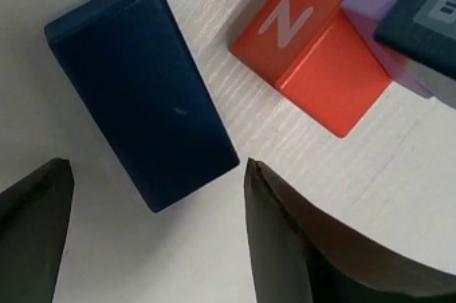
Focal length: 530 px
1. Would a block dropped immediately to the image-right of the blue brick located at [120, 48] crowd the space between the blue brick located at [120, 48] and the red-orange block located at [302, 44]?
yes
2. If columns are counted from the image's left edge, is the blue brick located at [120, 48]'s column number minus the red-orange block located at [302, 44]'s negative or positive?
negative
